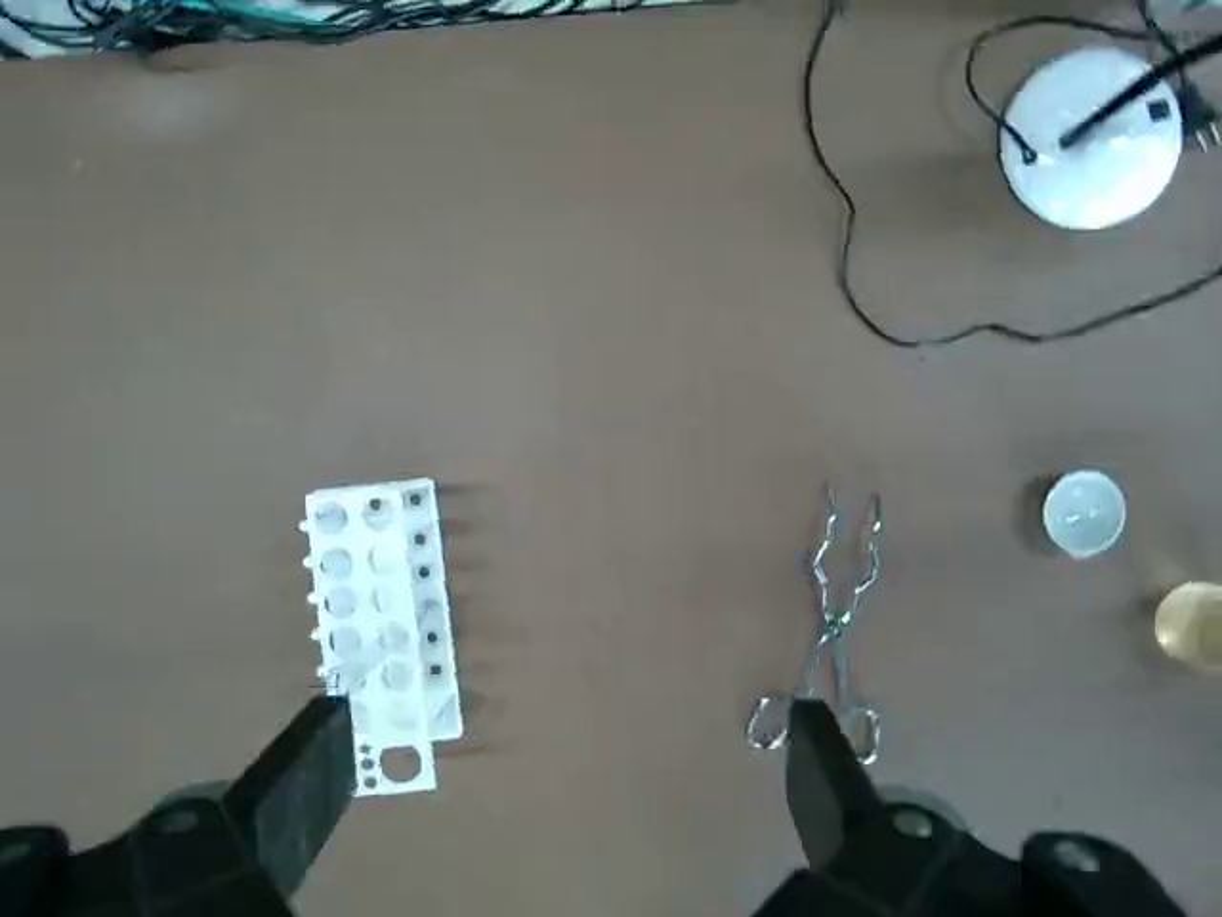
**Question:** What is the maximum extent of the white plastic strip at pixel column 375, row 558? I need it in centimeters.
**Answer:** 22.1

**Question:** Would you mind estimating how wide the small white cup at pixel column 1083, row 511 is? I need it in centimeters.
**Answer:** 6.7

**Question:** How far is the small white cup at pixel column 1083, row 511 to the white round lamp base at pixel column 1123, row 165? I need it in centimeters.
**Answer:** 27.4

